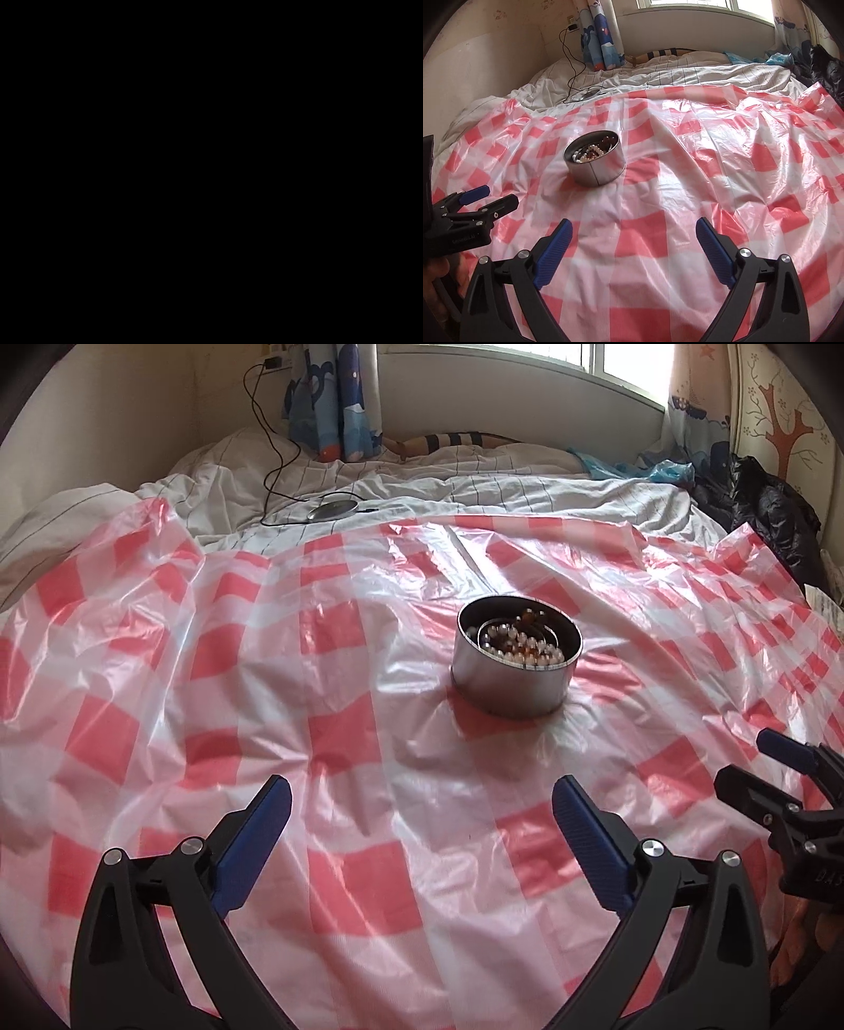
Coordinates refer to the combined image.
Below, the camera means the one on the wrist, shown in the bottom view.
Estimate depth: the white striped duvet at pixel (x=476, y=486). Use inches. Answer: 24.4 in
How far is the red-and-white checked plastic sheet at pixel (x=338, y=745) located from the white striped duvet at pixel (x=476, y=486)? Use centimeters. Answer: 65.7 cm
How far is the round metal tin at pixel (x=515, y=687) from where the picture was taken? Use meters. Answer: 0.209 m
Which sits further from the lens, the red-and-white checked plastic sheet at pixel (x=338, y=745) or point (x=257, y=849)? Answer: the red-and-white checked plastic sheet at pixel (x=338, y=745)
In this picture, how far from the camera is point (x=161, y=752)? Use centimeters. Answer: 19.8 cm
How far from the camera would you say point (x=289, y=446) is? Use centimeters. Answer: 62.2 cm
